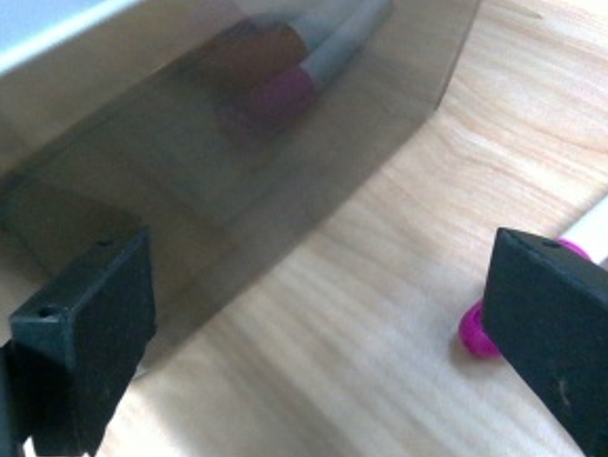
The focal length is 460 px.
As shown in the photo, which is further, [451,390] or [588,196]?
[588,196]

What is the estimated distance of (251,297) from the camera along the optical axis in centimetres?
16.0

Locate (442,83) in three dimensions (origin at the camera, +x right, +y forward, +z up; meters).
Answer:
(0.057, 0.193, 0.060)

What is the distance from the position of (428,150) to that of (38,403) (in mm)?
169

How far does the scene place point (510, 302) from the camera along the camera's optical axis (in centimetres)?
9.4

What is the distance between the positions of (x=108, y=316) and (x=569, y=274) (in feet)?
0.250

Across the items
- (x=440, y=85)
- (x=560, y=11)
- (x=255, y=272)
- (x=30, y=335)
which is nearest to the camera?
(x=30, y=335)

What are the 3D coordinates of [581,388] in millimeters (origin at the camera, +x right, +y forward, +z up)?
(44, 75, -25)

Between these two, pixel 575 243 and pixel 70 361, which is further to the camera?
pixel 575 243

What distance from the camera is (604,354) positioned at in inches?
2.76

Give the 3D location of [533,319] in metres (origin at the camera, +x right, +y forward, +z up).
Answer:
(0.042, 0.087, -0.017)

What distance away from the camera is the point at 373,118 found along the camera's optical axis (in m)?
0.162

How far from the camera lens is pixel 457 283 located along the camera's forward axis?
160mm

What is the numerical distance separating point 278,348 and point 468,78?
15.3 cm

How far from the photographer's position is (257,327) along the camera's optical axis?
0.154 m

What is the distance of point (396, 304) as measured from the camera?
157 mm

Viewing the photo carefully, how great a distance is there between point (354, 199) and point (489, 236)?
0.167 ft

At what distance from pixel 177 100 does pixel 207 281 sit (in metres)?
0.071

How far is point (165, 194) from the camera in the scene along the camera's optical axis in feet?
0.295

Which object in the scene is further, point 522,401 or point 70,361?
point 522,401

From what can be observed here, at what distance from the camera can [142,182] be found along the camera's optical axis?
0.274 feet

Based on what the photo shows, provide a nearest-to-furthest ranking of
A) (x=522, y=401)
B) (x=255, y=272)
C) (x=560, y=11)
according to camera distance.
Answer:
(x=522, y=401) < (x=255, y=272) < (x=560, y=11)

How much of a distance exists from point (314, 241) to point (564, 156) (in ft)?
0.350
